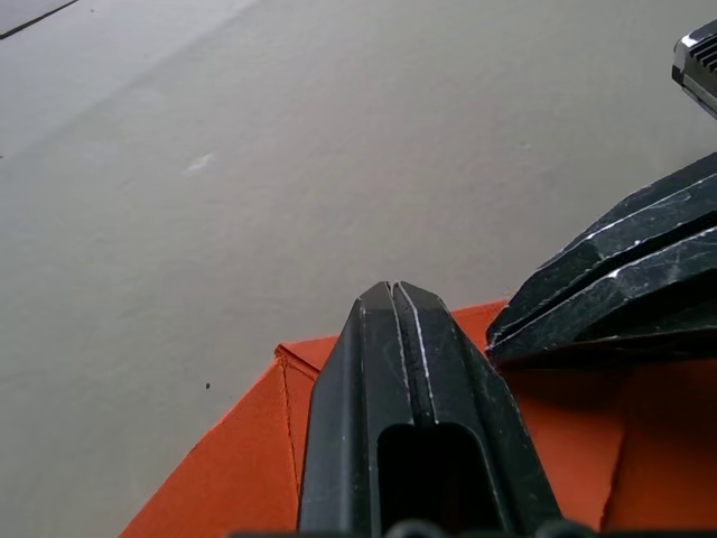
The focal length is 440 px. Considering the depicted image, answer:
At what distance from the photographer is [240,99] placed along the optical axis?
14.3 centimetres

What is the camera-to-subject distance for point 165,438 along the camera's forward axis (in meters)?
0.089

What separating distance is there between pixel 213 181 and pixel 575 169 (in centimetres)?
10.5

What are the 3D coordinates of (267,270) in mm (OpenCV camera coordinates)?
(-22, 1, 107)

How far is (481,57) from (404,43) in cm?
2.9

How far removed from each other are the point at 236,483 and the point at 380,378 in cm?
4.0

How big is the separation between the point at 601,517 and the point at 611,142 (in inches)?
4.25

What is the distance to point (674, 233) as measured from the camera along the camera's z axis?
0.078m

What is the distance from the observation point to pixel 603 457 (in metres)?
0.086

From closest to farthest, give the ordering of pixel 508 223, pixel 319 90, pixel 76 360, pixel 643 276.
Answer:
pixel 643 276 → pixel 76 360 → pixel 508 223 → pixel 319 90

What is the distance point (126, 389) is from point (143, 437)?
1.1cm

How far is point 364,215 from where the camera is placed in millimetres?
117

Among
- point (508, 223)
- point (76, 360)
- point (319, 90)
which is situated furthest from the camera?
point (319, 90)

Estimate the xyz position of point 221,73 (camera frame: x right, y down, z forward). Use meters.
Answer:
(-0.047, -0.066, 0.150)

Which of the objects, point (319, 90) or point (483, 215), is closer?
point (483, 215)

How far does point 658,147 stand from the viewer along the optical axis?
137 millimetres

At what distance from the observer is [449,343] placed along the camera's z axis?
0.072 m

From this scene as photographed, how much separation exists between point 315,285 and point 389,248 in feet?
0.069

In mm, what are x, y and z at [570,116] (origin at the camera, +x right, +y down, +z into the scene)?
(70, -50, 145)

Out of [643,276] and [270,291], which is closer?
[643,276]

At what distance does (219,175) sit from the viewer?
12.4cm

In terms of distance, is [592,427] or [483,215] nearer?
[592,427]

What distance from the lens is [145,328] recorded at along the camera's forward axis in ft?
0.329
